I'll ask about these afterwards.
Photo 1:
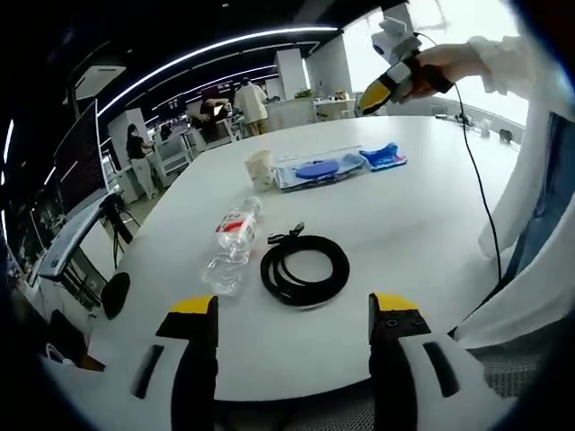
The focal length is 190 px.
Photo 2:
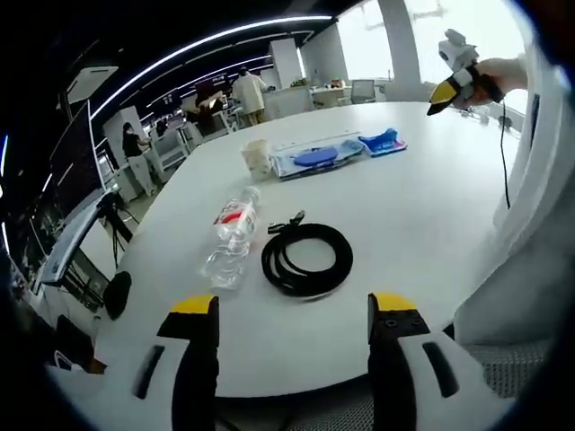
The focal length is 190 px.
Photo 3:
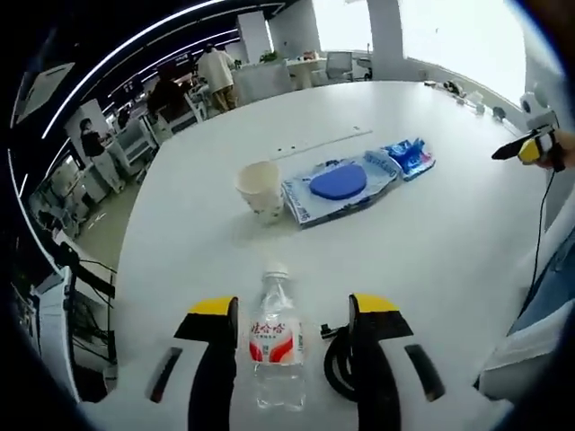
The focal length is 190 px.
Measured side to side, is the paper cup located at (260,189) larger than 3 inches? No
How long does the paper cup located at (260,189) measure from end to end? It's about 4 inches long.
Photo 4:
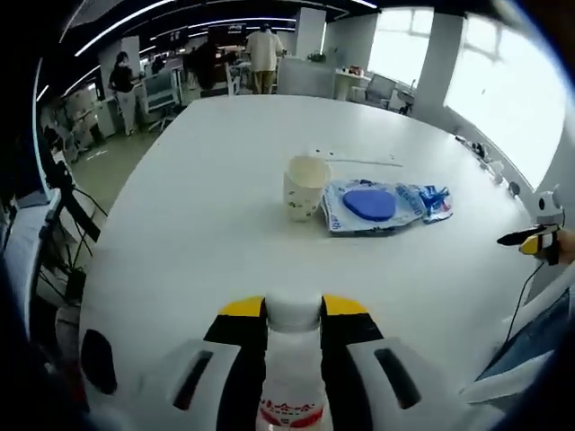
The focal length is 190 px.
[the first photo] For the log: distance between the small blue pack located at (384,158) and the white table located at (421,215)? I get 9 inches.
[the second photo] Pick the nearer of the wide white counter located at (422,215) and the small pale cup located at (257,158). The wide white counter, I think.
